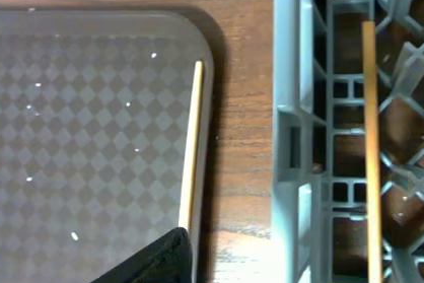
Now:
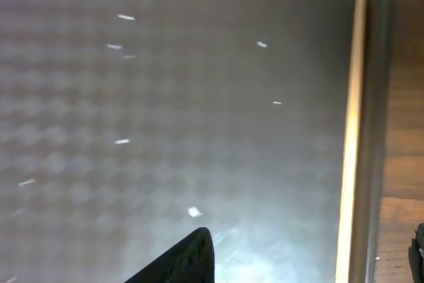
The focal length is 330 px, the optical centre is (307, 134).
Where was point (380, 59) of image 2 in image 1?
[217, 113]
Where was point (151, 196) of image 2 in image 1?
[46, 222]
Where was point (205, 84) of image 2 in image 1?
[88, 135]
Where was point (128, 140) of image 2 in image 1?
[34, 177]
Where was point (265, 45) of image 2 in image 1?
[131, 103]
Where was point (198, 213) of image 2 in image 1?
[77, 238]
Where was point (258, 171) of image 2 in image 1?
[122, 205]
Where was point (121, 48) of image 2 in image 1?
[33, 107]
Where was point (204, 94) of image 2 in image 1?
[87, 143]
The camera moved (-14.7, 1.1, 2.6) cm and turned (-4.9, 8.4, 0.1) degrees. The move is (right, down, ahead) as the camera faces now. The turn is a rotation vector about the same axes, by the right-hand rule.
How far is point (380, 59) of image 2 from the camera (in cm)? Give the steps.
Same point in image 1: (217, 113)
Lens distortion: small
With the camera's turn undone = (217, 113) rotated by (4.9, -8.4, -0.1) degrees = (161, 83)
Parallax in x = 161 - 380 = -219 px
Pixels from centre = 161 - 307 = -146 px
Depth = (focal length * move right - pixels from centre * move ahead) / parallax = (330 * (-14.7) - (-146) * 2.6) / (-219) = (-4851 - (-379.6)) / (-219) = -4471.4 / (-219) = 20.4 cm
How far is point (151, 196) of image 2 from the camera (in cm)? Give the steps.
Same point in image 1: (46, 222)
Lens distortion: small
With the camera's turn undone = (46, 222) rotated by (4.9, -8.4, -0.1) degrees = (-37, 203)
Parallax in x = -37 - 151 = -188 px
Pixels from centre = -37 - 307 = -344 px
Depth = (focal length * move right - pixels from centre * move ahead) / parallax = (330 * (-14.7) - (-344) * 2.6) / (-188) = (-4851 - (-894.4)) / (-188) = -3956.6 / (-188) = 21.0 cm
